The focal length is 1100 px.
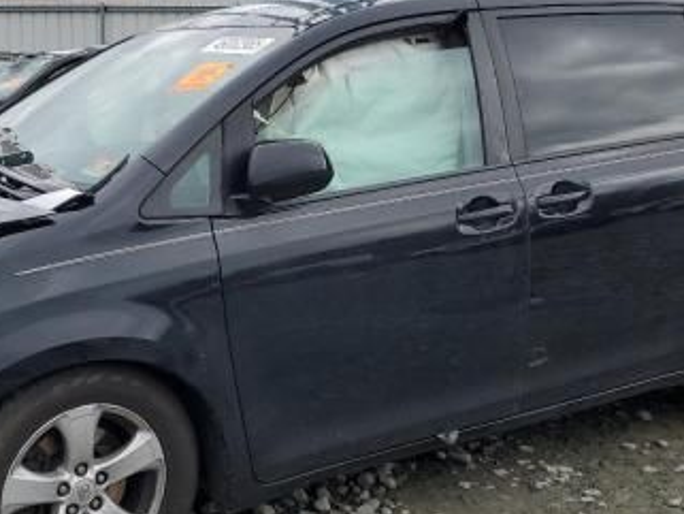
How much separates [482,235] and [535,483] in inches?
40.1

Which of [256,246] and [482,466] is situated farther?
[482,466]

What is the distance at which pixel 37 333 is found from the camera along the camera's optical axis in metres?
2.85

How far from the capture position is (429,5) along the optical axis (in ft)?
12.2

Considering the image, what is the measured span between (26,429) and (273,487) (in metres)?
0.82

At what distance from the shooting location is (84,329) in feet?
9.50

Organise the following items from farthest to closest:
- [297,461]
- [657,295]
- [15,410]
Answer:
[657,295] → [297,461] → [15,410]

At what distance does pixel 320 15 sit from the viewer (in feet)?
11.8

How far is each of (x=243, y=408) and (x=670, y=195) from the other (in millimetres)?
1845

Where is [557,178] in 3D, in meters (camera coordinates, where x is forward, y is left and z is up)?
(3.81, -0.74, 0.27)

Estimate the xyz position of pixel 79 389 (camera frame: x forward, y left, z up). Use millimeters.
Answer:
(2919, 704, -355)

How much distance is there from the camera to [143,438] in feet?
10.0

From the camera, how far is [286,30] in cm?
356

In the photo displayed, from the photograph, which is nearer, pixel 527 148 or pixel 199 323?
pixel 199 323

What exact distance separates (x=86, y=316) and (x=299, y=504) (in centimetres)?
127

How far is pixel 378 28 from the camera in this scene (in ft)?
11.8

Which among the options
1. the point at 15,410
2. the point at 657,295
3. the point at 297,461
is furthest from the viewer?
the point at 657,295

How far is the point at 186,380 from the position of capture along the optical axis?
10.1ft

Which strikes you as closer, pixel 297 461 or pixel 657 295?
pixel 297 461

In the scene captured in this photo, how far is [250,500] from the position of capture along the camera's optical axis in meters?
3.30

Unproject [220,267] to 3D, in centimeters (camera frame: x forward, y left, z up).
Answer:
(314, 35, -3)

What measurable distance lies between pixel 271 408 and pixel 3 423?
804 mm

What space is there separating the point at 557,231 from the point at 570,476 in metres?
0.96
